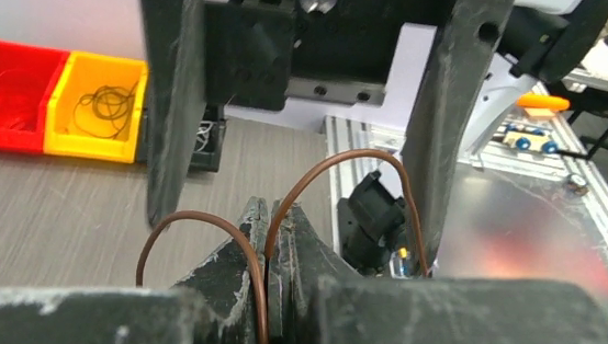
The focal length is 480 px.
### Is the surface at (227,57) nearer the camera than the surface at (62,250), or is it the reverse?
the surface at (227,57)

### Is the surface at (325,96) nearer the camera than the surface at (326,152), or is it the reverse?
the surface at (325,96)

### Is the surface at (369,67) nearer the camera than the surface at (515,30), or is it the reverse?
the surface at (369,67)

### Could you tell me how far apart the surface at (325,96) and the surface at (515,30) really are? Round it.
about 0.32 meters

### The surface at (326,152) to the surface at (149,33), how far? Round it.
about 0.68 meters

